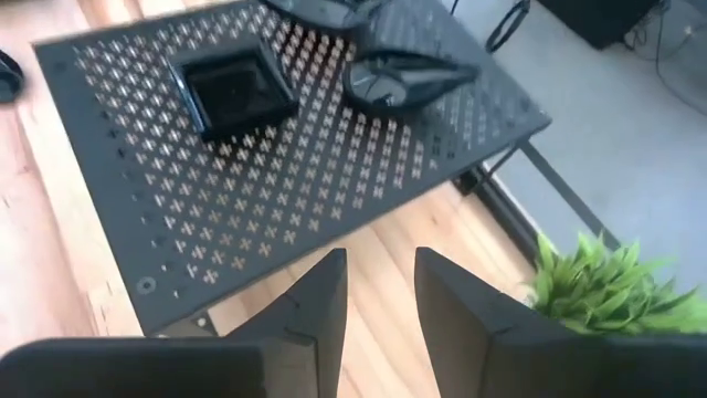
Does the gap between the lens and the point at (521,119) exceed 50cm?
no

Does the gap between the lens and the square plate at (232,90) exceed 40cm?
no

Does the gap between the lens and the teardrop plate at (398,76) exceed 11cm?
yes

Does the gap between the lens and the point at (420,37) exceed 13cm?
yes

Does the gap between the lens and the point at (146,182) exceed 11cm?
yes

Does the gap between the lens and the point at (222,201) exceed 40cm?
no

